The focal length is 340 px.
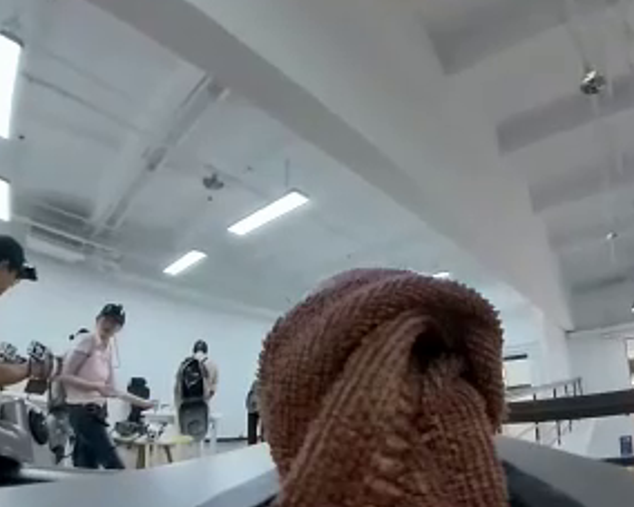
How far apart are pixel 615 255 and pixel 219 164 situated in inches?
271.29

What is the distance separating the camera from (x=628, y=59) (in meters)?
2.023

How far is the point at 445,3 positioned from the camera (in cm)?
214.1

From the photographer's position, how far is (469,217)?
2350 mm

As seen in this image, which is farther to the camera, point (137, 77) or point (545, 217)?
point (545, 217)

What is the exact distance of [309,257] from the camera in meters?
6.768

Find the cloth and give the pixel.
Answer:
[382,463]

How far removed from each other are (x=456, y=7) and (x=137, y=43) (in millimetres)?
2639

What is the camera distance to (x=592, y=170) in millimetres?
3452

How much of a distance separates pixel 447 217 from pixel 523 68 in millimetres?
1856

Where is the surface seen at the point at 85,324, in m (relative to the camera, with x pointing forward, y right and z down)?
(5.891, -4.320, 1.273)

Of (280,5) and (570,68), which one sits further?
(570,68)

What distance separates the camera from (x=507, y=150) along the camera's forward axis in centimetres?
338.6

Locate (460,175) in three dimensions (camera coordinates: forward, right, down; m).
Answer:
(2.402, 1.089, -0.614)

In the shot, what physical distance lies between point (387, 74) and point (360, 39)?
0.267 metres

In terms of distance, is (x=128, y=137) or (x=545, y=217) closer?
(x=128, y=137)

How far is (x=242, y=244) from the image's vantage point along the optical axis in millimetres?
6405

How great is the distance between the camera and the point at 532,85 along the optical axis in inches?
106.05
